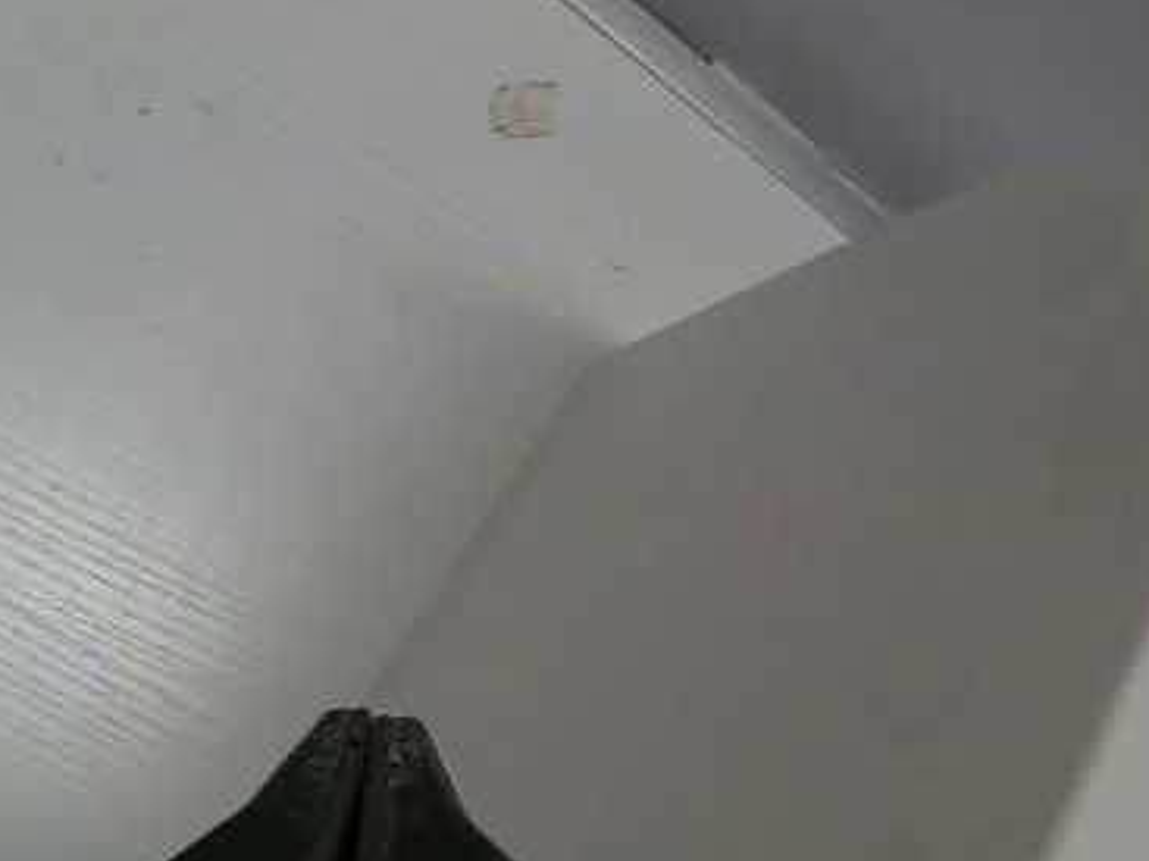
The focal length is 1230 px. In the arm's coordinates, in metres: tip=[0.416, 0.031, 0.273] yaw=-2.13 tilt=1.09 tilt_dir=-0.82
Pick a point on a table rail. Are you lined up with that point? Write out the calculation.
Table rail: at (659, 29)
Where the gripper would land if lowered vertically: (40, 768)
Gap right in the image ≈ 0.226 m
Gap up in the image ≈ 0.298 m
Image right, in the arm's axes = (cos(yaw), sin(yaw)) = (cos(-2.13), sin(-2.13)) = (-0.531, -0.848)
Image up, in the arm's axes = (-sin(yaw), cos(yaw)) = (0.848, -0.531)
Move = gap right × image right + gap up × image up = 0.226 × (-0.531, -0.848) + 0.298 × (0.848, -0.531) = (0.133, -0.350) m
New position = tip + move = (0.416, 0.031) + (0.133, -0.350) = (0.549, -0.319) m
Distance to move = √(0.133² + (-0.350)²) = 0.374 m
Lined up (within 0.02 m)? 0.374 ≥ 0.02, so no
